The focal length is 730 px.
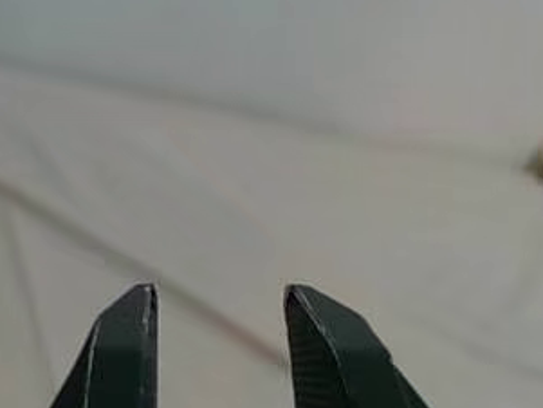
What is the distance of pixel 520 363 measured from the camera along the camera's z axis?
58.7 cm

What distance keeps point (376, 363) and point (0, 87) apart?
0.732m

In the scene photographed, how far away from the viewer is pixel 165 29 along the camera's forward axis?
0.896 m

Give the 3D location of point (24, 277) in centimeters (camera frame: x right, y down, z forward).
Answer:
(-15.9, 4.7, 45.3)

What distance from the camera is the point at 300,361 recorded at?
10.4 centimetres

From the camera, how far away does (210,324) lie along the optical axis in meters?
0.483

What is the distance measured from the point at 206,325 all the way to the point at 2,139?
0.290m

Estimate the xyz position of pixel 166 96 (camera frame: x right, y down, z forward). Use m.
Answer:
(-0.129, -0.132, 0.890)

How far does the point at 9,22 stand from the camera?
82.6 centimetres

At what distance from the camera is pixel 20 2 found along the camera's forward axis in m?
0.823

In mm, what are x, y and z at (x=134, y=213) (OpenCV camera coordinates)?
(-112, 8, 587)

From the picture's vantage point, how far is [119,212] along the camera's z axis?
1.898 feet

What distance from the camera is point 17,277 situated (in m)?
0.449

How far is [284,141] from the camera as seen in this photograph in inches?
35.14
